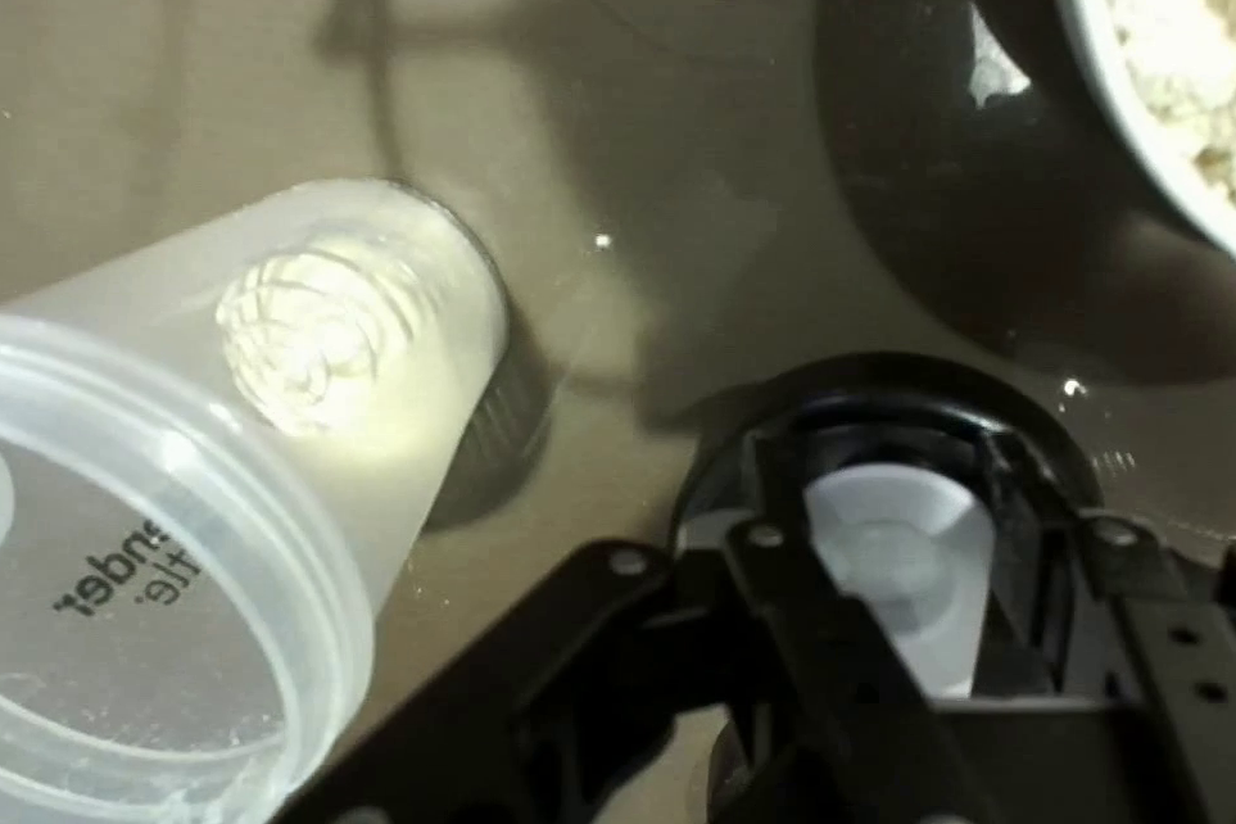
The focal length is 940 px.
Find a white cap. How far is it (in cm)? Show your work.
Position in the image: (902, 585)
Opposite edges: (845, 469), (981, 632)
Size in pixels = √((981 − 845)² + (632 − 469)²) = 212 px
Actual size ≈ 4.0 cm
Distance = focal length × actual size / size in pixels = 940 × 4.0 / 212 = 17.7 cm
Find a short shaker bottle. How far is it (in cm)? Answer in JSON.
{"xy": [258, 483], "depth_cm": 13.2}
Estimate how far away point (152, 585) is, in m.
0.199
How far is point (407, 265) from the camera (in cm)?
21.1
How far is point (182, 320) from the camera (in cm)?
14.9
